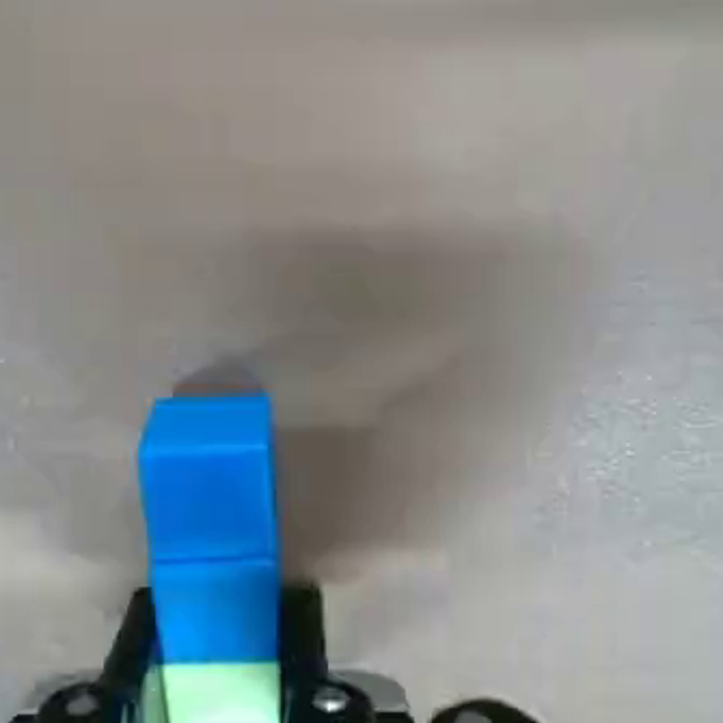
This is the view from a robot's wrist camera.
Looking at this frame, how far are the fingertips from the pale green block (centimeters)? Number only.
2.4
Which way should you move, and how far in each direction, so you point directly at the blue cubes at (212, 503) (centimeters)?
left: 0.1 / up: 3.3
